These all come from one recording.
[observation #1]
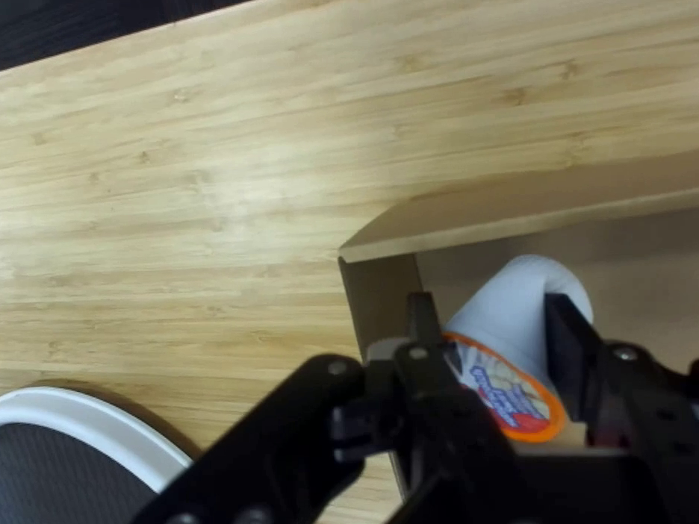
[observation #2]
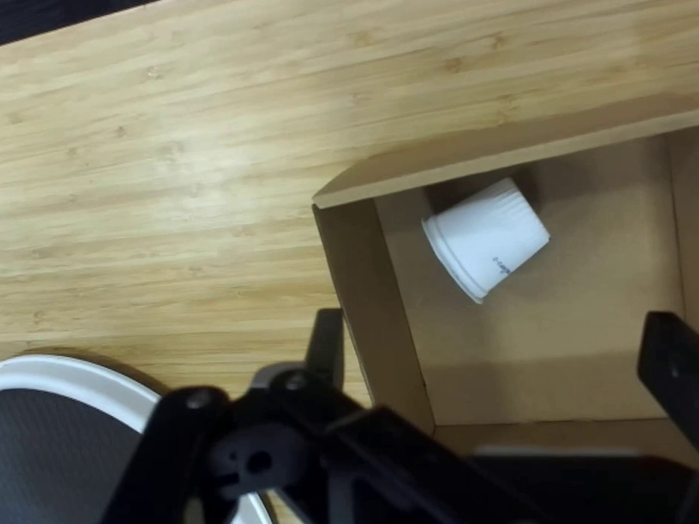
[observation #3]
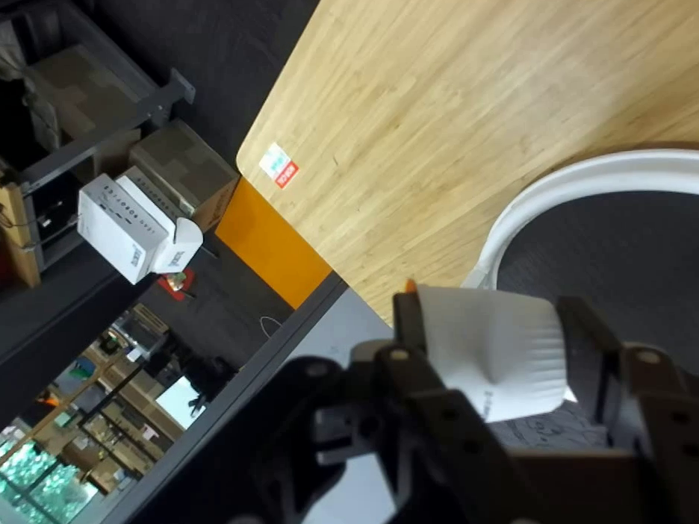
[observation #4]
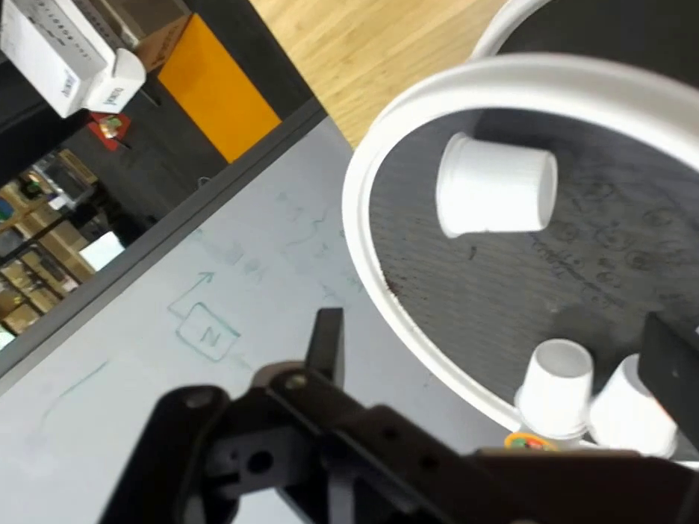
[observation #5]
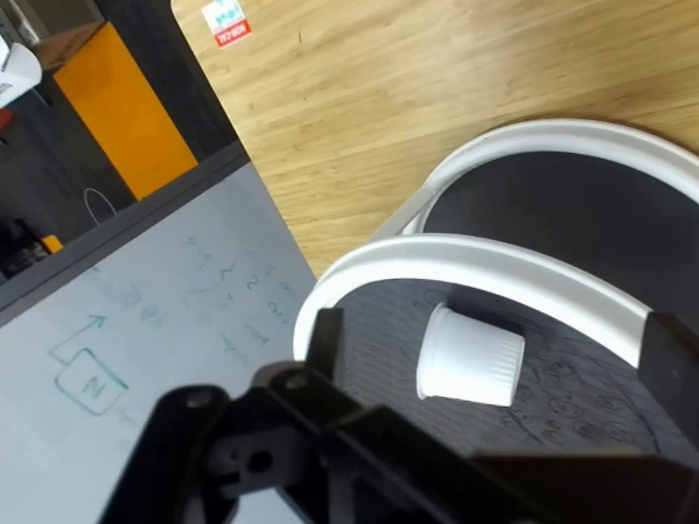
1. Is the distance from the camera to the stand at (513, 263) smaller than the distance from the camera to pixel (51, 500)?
Yes.
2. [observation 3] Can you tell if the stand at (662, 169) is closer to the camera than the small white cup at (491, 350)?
No.
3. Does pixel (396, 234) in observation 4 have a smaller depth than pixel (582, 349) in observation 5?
No.
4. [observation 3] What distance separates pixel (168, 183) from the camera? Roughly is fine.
Approx. 82 inches.
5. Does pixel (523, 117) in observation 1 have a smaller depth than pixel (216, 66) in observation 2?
Yes.
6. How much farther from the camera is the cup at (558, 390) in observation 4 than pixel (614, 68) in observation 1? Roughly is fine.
5 inches.
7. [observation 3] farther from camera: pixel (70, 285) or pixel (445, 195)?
Pixel (70, 285).
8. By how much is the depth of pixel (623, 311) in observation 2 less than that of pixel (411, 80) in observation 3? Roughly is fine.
5 inches.
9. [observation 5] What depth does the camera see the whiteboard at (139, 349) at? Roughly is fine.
Approx. 39 inches.
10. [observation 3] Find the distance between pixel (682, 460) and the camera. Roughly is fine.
Approx. 3 inches.
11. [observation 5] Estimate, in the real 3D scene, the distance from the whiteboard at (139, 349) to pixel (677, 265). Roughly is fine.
Approx. 34 inches.
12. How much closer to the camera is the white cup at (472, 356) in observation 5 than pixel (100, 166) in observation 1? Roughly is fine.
3 inches.
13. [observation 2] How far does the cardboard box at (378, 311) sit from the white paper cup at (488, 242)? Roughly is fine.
Approx. 3 inches.
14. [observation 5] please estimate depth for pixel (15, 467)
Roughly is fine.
Approx. 33 inches.
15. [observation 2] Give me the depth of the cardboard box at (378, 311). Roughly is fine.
Approx. 11 inches.
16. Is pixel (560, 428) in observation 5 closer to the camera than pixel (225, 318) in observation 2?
Yes.
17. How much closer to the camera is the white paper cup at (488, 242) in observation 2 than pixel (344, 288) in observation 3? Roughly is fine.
38 inches.
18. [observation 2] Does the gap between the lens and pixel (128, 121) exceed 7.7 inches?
Yes.
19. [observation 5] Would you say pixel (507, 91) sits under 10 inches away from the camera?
No.
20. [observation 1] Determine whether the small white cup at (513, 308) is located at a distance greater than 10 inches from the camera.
No.
